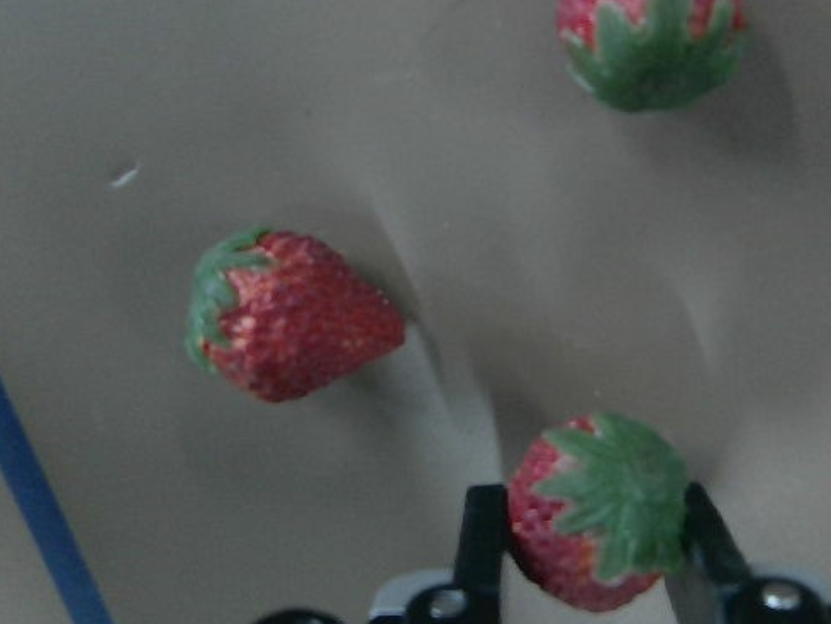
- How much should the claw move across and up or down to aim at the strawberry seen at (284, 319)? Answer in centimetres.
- 5.4 cm to the left, 4.8 cm up
